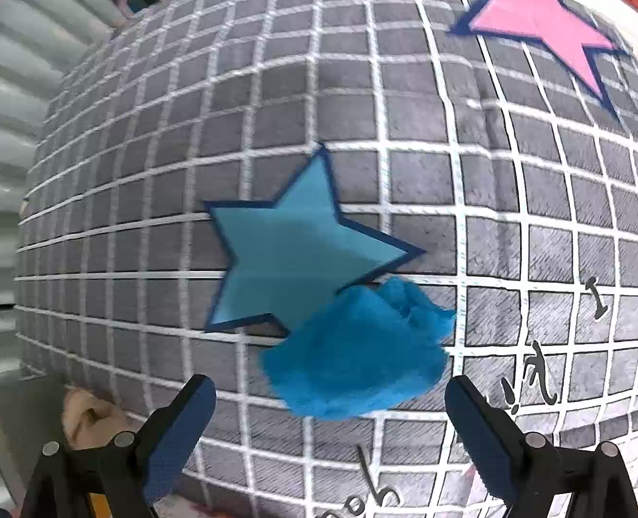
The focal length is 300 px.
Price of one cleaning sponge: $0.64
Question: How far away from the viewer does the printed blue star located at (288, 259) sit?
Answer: around 167 mm

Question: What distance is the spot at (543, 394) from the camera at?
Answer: around 124 mm

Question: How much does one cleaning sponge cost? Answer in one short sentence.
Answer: One cleaning sponge costs $0.64.

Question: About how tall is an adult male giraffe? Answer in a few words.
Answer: About 5 to 5.5 metres

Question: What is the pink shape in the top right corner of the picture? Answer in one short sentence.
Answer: It is a pink star with a dark blue outline.

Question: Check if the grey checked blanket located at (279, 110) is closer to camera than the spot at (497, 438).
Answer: no

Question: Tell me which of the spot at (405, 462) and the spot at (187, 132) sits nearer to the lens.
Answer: the spot at (405, 462)

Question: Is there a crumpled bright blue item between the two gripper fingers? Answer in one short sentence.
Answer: Yes, a crumpled bright blue item lies between the gripper fingers.

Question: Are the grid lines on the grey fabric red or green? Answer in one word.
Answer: White

